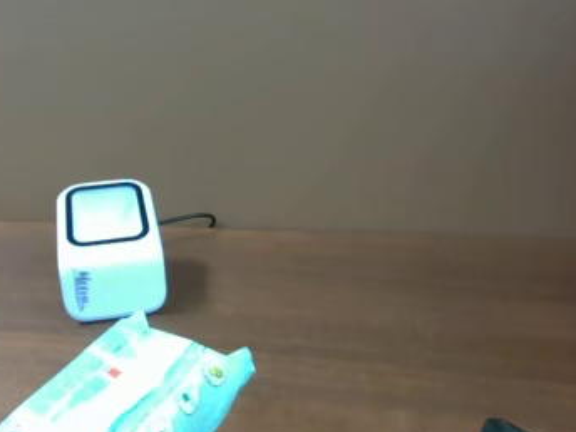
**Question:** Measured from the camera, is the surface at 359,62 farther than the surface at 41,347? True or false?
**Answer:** true

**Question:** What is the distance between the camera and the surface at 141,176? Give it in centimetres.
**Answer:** 61.4 cm

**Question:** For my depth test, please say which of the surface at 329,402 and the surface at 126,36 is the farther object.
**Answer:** the surface at 126,36

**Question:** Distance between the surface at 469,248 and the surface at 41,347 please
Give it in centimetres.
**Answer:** 42.8 cm

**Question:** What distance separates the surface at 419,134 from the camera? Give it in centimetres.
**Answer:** 58.2 cm

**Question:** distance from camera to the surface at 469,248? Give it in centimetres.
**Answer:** 58.8 cm

